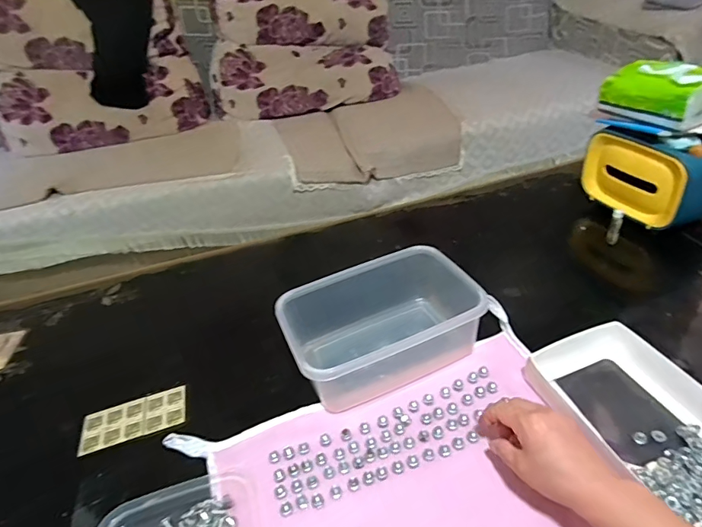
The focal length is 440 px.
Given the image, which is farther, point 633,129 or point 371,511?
point 633,129

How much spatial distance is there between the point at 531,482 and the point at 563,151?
137.4 cm

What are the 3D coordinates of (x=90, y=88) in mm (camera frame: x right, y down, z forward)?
(-868, -584, 1480)

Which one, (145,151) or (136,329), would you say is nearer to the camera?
(136,329)

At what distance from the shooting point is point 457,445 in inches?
18.79

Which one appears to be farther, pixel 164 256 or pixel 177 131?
pixel 177 131

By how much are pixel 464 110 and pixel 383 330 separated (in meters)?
1.070

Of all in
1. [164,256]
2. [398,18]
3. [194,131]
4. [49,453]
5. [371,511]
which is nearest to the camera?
[371,511]

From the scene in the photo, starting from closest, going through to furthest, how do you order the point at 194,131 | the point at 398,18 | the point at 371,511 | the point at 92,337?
1. the point at 371,511
2. the point at 92,337
3. the point at 194,131
4. the point at 398,18

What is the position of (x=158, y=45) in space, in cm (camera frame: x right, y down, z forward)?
(-67.0, -76.1, 154.1)

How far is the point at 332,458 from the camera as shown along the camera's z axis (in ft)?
1.599

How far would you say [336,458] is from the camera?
48.7 cm

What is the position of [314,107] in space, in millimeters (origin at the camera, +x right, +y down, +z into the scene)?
(-132, -570, 1611)

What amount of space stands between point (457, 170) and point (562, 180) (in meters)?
0.561

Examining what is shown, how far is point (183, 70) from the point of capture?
1606mm

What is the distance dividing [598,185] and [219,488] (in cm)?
75.7

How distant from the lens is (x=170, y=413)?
0.569 meters

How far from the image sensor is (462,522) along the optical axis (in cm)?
42.2

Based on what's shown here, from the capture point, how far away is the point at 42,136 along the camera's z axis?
1.461 m

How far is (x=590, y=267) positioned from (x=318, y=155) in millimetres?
825

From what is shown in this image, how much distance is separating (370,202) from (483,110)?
1.620 feet

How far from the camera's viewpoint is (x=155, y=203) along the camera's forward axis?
4.006 ft

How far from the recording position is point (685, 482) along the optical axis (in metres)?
0.414
